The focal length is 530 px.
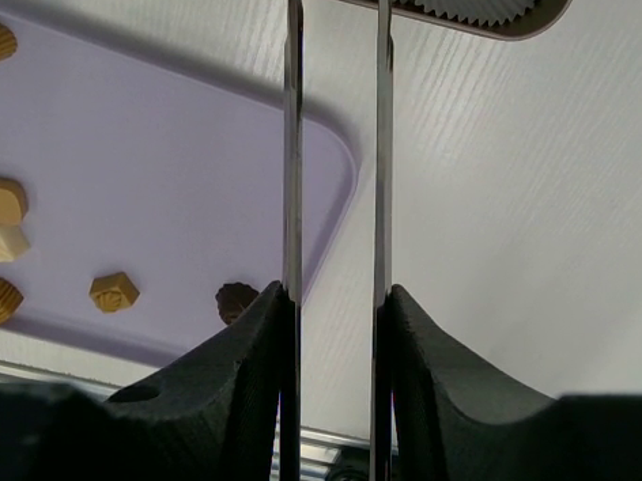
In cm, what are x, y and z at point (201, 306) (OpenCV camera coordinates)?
(-7.9, 4.4, 36.1)

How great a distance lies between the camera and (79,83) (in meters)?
0.270

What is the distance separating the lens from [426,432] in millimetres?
69

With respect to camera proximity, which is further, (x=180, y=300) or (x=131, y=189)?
(x=180, y=300)

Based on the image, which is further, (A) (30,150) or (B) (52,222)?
(B) (52,222)

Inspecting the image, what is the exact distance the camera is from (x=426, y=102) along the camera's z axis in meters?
0.270

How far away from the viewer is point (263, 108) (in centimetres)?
27.3

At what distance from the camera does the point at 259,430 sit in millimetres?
92

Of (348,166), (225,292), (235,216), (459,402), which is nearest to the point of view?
(459,402)

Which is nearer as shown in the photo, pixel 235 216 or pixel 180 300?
pixel 235 216

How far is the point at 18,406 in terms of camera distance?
0.035 m

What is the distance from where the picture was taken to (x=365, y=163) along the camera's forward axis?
0.292 metres

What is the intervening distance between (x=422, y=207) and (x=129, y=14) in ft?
0.598

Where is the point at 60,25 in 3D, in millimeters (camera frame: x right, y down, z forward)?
(-123, -102, 254)

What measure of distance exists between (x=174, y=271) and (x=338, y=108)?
0.496 ft

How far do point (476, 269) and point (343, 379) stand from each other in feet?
0.456

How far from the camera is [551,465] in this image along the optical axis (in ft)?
0.123

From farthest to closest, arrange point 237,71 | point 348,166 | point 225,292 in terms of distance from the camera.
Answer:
point 225,292
point 348,166
point 237,71

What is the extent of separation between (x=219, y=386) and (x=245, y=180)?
0.228m

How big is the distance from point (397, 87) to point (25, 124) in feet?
0.644

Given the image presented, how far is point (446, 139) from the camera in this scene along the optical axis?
282 millimetres

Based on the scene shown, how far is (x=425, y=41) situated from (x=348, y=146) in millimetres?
64

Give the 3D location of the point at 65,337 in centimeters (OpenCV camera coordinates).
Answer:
(-17.6, 6.7, 37.6)
